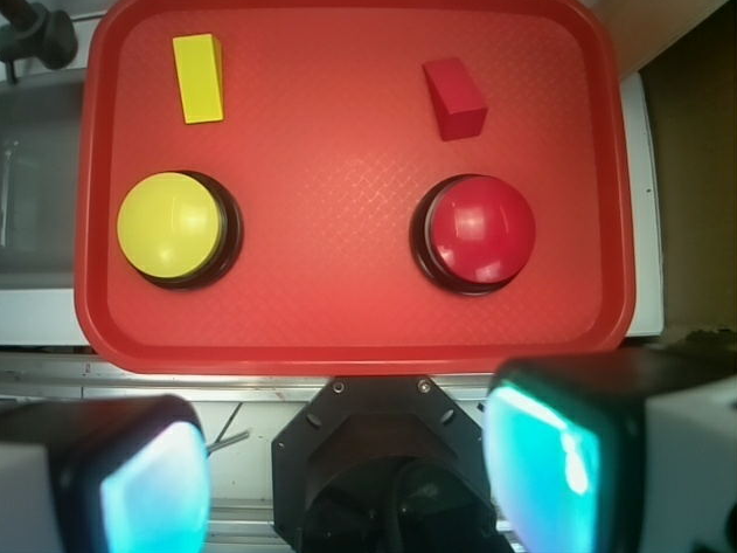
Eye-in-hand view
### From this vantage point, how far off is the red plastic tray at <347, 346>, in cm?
29.6

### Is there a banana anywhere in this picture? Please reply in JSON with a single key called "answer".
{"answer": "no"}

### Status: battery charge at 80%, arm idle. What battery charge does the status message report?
The battery charge is reported as 80%.

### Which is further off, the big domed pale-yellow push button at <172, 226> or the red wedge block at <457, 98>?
red wedge block

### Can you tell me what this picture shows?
A robot gripper's view looks down on a red tray holding a yellow block, a red block, a yellow domed button and a red domed button.

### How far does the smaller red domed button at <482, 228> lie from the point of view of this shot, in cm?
27.1

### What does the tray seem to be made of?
It seems to be made of plastic.

